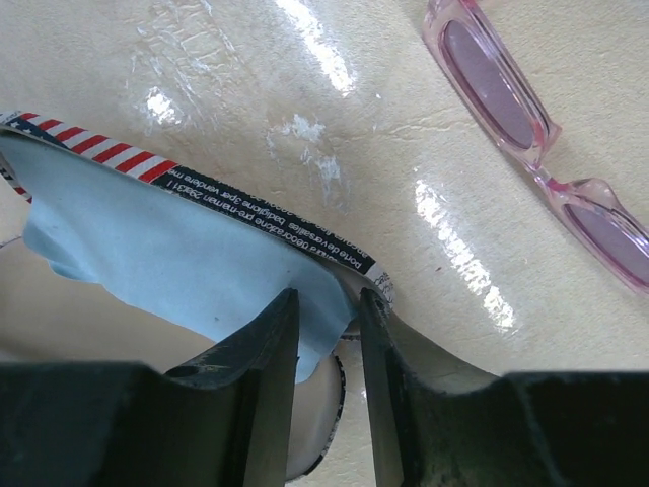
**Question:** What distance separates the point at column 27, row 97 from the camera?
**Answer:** Roughly 17.8 centimeters.

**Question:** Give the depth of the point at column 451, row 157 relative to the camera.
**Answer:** Roughly 16.3 centimeters.

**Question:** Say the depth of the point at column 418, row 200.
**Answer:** Roughly 16.7 centimeters.

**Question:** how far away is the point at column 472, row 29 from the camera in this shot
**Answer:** Roughly 11.7 centimeters.

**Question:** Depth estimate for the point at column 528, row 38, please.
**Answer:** Roughly 15.2 centimeters.

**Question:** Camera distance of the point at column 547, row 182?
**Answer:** Roughly 14.5 centimeters.

